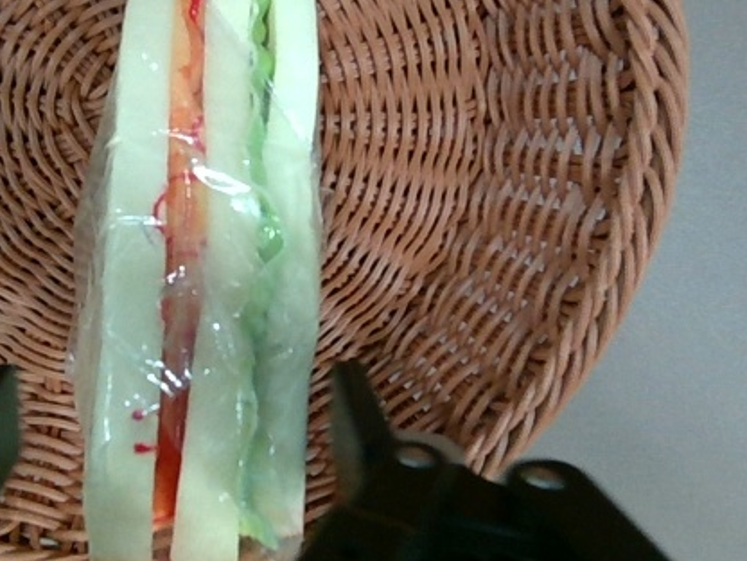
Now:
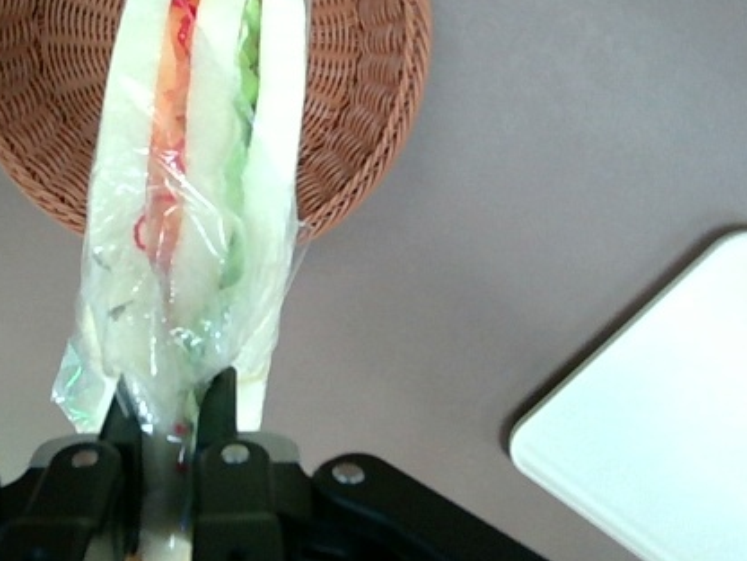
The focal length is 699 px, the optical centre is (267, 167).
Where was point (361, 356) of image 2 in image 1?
out of view
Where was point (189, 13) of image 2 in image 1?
moved
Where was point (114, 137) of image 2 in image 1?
moved
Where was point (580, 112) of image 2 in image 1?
out of view
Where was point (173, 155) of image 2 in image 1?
moved
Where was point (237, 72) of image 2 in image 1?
moved
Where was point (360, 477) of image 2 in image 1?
on the gripper
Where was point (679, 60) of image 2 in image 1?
out of view
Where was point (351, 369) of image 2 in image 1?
out of view
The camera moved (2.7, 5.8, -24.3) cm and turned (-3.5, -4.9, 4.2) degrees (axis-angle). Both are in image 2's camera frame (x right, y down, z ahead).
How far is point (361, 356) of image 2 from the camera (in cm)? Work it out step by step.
In image 1: out of view, so can't triangulate
Depth by eye ≈ 55.7 cm
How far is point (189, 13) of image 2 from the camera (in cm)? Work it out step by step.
In image 1: it moved, so can't triangulate
Depth by eye ≈ 17.1 cm
